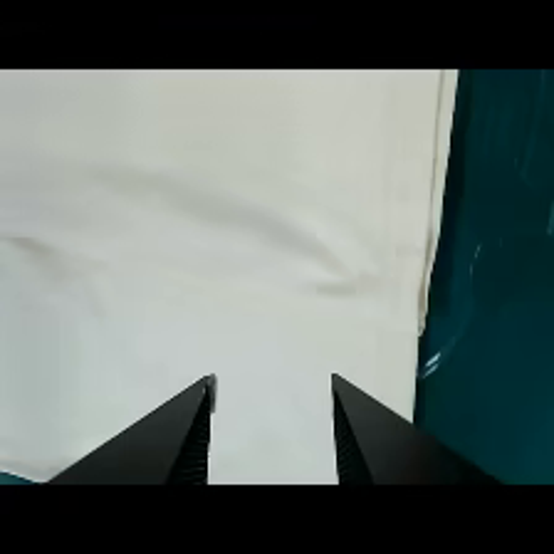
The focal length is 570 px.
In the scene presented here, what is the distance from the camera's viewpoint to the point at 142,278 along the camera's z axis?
0.319 metres

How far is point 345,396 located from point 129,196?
0.193 meters

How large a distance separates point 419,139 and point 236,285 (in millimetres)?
115

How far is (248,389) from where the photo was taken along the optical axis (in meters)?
0.325

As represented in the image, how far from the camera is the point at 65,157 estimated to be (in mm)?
302

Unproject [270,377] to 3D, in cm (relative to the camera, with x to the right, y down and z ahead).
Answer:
(1.7, 3.9, 31.7)

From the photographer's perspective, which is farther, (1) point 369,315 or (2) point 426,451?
(1) point 369,315

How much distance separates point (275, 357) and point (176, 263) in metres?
0.075

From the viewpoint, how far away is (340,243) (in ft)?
0.897

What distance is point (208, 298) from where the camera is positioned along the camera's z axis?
0.310 meters

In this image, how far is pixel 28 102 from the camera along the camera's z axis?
0.295 meters

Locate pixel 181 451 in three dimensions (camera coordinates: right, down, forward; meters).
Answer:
(-0.013, 0.033, 0.129)

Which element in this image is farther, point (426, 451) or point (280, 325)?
point (280, 325)

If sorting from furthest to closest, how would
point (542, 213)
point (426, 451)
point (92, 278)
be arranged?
point (92, 278), point (542, 213), point (426, 451)

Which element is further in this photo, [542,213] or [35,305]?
[35,305]

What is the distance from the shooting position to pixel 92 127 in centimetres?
28.9

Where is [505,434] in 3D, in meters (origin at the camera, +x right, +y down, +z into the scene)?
(0.133, 0.063, 0.285)

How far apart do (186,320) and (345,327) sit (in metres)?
0.089

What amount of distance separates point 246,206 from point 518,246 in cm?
12.5

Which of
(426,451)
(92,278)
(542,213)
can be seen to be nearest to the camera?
(426,451)

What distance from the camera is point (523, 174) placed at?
0.776 ft

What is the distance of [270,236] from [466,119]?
10.1cm

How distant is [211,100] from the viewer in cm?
26.5
